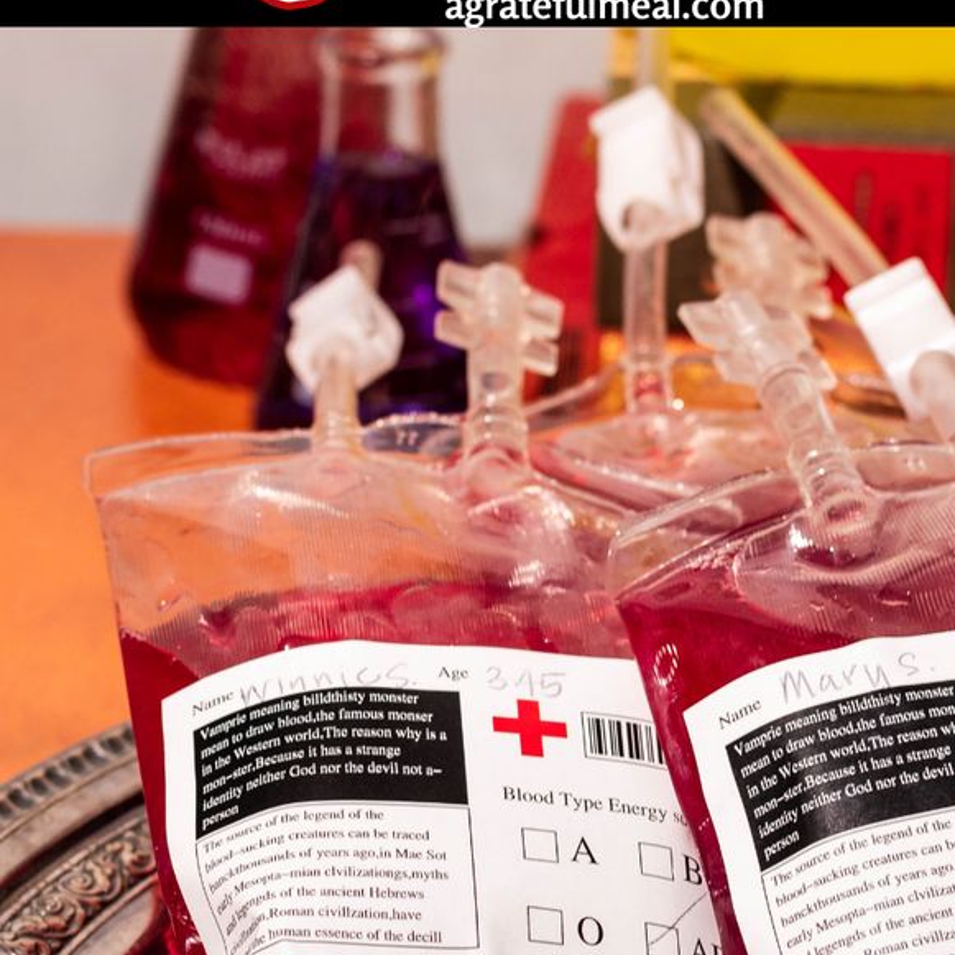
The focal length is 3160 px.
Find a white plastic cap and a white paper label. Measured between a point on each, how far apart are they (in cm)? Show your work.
White plastic cap: pixel (648, 170), depth ≈ 62.0 cm
White paper label: pixel (436, 822), depth ≈ 47.0 cm
Difference in the image plane ≈ 12.1 cm
Depth difference = 62.0 - 47.0 = 15.0 cm
Distance = √(difference in the image plane² + depth difference²) = √(12.1² + 15.0²) = 19.3 cm
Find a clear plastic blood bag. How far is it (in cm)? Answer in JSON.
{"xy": [419, 862], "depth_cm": 46.7}
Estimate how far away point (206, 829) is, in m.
0.482
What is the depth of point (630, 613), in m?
0.492
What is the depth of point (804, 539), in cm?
49.5
